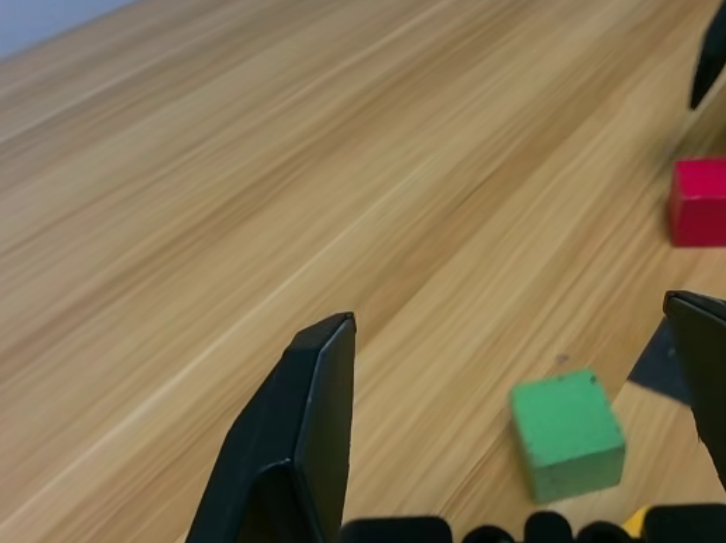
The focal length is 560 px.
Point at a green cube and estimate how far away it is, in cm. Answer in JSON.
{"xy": [568, 435], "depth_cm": 23.1}
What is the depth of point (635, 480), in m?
0.250
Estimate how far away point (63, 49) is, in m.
0.645
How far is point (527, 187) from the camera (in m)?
0.406
